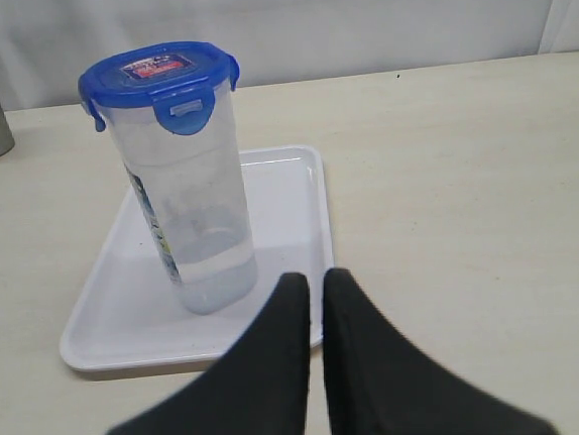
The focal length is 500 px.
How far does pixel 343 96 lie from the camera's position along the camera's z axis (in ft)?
2.187

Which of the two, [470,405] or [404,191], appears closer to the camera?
[470,405]

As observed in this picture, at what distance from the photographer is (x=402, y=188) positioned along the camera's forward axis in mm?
481

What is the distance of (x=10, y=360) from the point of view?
14.47 inches

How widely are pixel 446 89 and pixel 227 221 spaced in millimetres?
433

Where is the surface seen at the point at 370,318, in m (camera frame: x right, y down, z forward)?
(0.015, 0.018, 0.091)

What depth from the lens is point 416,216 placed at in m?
0.444

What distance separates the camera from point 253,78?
2.399 feet

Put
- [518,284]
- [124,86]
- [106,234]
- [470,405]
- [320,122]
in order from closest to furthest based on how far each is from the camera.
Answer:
1. [470,405]
2. [124,86]
3. [518,284]
4. [106,234]
5. [320,122]

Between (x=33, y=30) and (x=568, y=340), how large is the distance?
73.2 centimetres

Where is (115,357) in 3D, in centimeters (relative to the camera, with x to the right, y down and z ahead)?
(-12.1, 9.7, 35.6)

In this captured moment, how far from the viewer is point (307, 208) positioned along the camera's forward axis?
47.0 centimetres

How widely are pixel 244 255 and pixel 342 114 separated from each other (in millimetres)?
311

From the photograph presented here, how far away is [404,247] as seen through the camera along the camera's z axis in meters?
0.414

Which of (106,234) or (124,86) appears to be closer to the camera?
(124,86)

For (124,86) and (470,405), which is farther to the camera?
(124,86)

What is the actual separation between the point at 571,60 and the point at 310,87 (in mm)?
361

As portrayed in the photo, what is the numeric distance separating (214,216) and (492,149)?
1.085ft

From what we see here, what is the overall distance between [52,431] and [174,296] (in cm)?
11.9

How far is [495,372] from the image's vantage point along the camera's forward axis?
31.5 cm

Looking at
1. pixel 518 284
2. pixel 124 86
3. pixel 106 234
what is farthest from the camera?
pixel 106 234

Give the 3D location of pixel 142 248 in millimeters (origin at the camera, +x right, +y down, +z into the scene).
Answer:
(-131, 28, 450)

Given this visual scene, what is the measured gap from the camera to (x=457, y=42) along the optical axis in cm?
69.3
